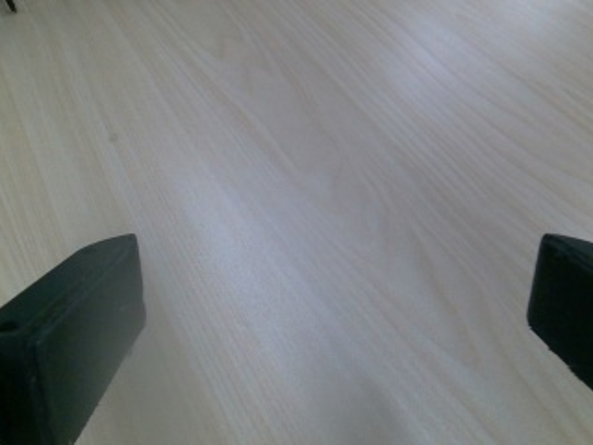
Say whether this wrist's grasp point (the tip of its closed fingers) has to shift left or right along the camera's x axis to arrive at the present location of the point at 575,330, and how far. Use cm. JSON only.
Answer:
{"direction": "right", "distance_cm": 4.5}

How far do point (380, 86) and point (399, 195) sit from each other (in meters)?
0.088

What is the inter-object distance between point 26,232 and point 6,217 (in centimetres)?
1.5

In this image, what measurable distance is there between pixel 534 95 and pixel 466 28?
0.078 m

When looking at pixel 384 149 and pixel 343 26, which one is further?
pixel 343 26

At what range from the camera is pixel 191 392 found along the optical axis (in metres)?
0.163

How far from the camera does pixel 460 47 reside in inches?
11.34

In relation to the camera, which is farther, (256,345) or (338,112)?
(338,112)

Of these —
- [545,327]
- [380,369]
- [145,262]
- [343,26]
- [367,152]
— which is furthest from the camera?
[343,26]

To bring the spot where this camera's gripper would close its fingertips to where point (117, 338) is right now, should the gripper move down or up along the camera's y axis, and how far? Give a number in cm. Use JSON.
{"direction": "down", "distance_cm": 1.7}

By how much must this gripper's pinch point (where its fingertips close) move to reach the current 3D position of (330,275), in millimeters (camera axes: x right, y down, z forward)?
(7, 19, 79)

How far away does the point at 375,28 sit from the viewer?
297 millimetres

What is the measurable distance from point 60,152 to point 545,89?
0.306 metres

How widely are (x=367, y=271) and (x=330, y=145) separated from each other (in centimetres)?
8.1

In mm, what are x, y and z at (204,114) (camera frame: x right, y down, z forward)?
(-56, -66, 245)

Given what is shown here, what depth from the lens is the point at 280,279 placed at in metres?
0.190

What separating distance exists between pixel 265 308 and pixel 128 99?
0.161 metres

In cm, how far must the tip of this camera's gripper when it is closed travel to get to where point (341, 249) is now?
8.8

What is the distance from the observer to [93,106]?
24.5 cm

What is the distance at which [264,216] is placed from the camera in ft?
0.682

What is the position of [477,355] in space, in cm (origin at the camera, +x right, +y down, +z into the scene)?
(7.9, 5.8, 17.4)

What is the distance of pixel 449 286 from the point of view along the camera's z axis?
19.1 centimetres

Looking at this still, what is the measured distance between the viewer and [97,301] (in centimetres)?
7.2

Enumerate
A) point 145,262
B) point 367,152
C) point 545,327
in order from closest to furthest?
1. point 545,327
2. point 145,262
3. point 367,152

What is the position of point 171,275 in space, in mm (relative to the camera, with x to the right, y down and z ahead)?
(-59, 25, 189)

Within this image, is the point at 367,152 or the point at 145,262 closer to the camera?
the point at 145,262

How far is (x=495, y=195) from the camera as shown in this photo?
0.719ft
